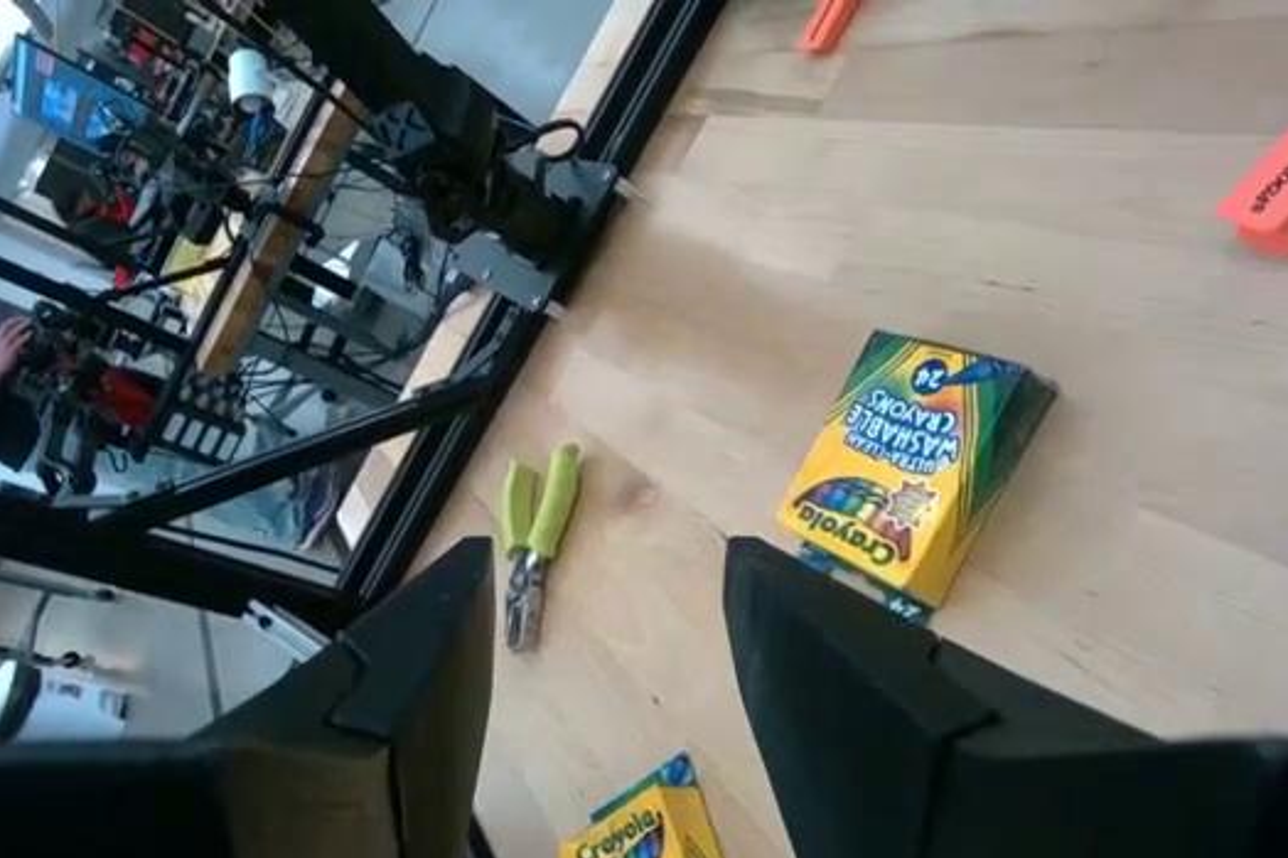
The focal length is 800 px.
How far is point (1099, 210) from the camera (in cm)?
32.5
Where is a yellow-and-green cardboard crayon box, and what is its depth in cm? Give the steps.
Pixel: (922, 441)
Opposite edges: (852, 567), (970, 352)
Size in the image = √((970 - 852)² + (567 - 352)²) = 245 px
Real size ≈ 9.9 cm
Distance from the camera = focal length × real size / size in the image = 800 × 9.9 / 245 = 32.3 cm
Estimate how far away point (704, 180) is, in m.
0.55
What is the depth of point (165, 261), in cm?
241.2
